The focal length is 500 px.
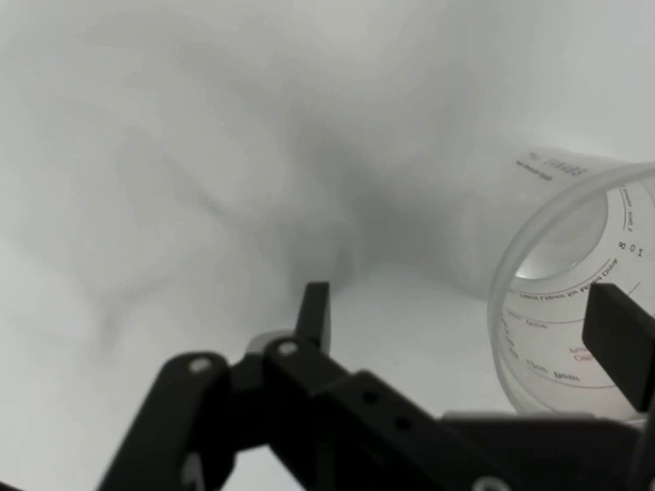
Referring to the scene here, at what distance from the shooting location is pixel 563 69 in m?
0.219

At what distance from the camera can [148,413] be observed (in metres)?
0.096

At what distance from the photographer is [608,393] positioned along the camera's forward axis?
0.174 m

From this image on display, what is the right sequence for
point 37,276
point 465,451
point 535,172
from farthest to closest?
point 37,276, point 535,172, point 465,451

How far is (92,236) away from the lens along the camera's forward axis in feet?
0.877

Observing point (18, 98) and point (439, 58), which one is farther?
point (18, 98)

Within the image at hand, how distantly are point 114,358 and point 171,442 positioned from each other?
0.225 metres

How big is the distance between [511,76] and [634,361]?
0.143m

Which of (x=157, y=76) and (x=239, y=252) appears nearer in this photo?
(x=157, y=76)

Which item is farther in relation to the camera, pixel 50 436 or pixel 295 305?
pixel 50 436

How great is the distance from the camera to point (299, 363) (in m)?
0.112

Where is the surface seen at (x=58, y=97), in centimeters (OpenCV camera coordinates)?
(-12.6, -7.0, 24.5)

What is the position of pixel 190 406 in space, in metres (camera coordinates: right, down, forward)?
(-0.026, 0.031, 0.098)

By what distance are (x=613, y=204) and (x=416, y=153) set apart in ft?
0.314

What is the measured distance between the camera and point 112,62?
23.8 centimetres

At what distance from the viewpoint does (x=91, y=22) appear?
0.233 meters

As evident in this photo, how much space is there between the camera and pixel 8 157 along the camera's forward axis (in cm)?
25.8

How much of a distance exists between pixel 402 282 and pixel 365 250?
0.026m

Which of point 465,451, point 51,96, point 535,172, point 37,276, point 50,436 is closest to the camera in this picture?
point 465,451

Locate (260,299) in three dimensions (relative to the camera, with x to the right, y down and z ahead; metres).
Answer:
(-0.036, 0.029, 0.272)

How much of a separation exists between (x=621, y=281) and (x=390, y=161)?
119 millimetres

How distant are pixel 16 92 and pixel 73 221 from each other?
65mm

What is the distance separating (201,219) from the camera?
259mm
